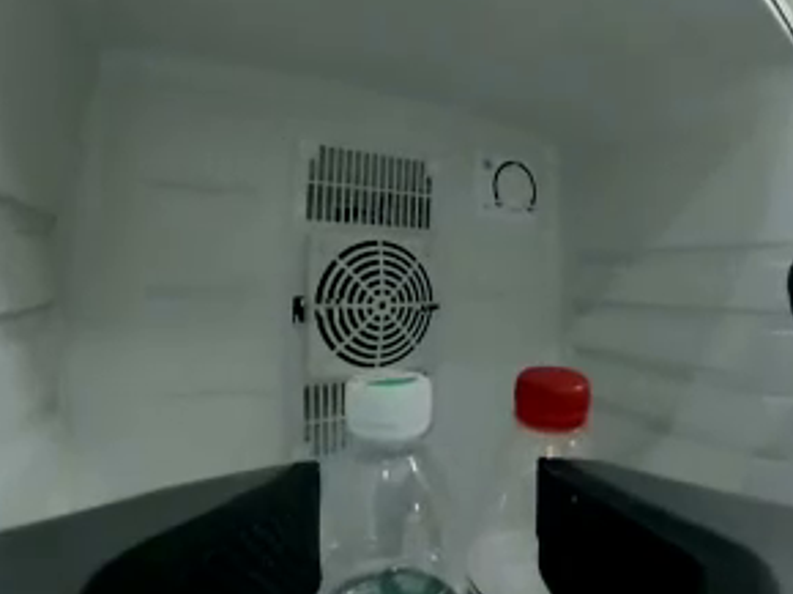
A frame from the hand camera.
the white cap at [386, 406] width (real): 3 cm
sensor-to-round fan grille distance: 25 cm
